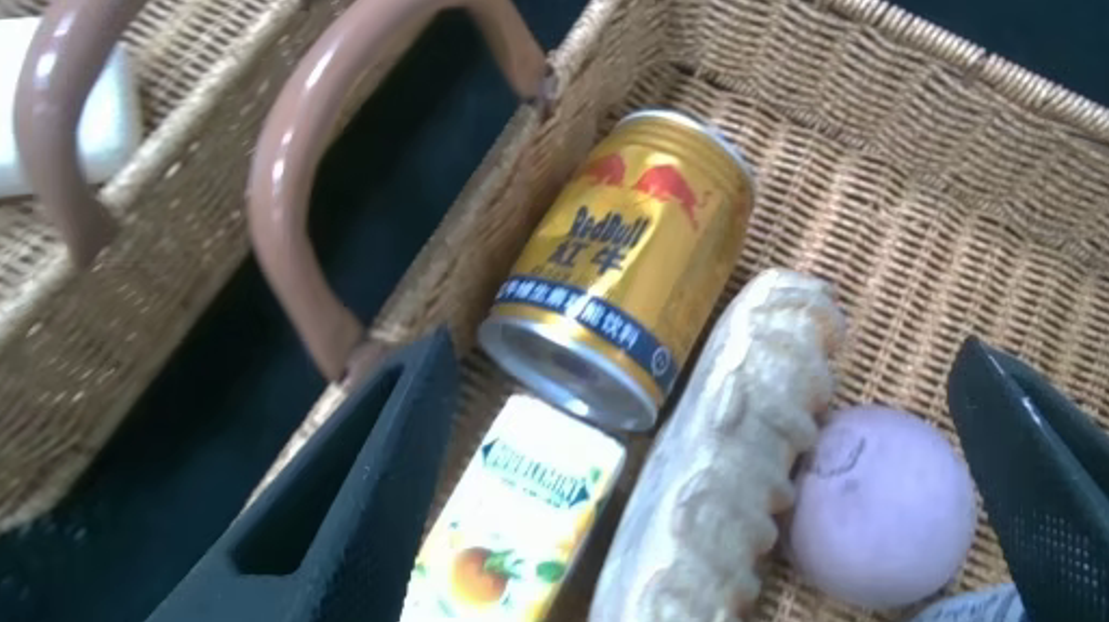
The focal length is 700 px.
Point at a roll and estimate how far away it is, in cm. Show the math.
Pixel: (718, 493)
Endpoints: (646, 462), (779, 513)
Size in the image = √((779 − 646)² + (513 − 462)²) = 142 px
Real size ≈ 4.3 cm
Distance from the camera = focal length × real size ÷ size in the image = 700 × 4.3 ÷ 142 = 21.2 cm
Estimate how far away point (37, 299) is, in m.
0.193
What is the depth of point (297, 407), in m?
0.258
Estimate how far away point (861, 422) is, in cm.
22.7
